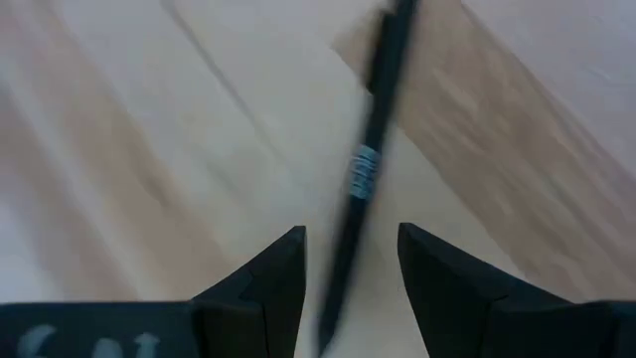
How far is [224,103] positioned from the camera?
0.436ft

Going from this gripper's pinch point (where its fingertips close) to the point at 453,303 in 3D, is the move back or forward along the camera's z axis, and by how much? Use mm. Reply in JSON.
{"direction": "back", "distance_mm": 40}

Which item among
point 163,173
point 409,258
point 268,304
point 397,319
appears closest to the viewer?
point 268,304

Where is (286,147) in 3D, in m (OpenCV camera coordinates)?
(-0.014, -0.014, 0.127)

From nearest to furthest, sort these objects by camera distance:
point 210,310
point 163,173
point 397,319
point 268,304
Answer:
point 210,310
point 268,304
point 397,319
point 163,173

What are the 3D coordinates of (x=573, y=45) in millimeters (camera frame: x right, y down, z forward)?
(85, -46, 108)

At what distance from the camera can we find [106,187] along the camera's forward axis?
0.473ft

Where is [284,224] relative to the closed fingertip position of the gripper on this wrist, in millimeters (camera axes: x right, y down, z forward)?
(-24, -3, 17)

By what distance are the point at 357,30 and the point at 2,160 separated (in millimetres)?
179

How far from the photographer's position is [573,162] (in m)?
0.107

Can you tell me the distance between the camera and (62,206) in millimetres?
149

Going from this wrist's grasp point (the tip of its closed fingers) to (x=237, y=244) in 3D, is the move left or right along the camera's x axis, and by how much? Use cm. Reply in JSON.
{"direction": "left", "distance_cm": 4.4}

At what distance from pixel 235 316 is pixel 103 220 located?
131mm

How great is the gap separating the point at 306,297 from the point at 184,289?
5.3 cm

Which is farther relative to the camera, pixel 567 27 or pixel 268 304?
pixel 567 27

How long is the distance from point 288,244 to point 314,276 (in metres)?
0.042

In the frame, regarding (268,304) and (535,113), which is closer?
(268,304)

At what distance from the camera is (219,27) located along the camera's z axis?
0.134m

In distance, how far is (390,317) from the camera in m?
0.118

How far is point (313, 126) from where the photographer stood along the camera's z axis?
12.5cm

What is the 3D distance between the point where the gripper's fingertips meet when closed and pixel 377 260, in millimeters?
17

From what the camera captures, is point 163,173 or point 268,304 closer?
point 268,304

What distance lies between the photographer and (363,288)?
0.394 feet

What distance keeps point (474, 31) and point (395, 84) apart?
0.033 m

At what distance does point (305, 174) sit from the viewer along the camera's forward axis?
0.125 m

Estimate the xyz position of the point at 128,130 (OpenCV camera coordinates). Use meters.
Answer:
(-0.086, -0.023, 0.142)

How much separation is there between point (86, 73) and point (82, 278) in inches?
3.72
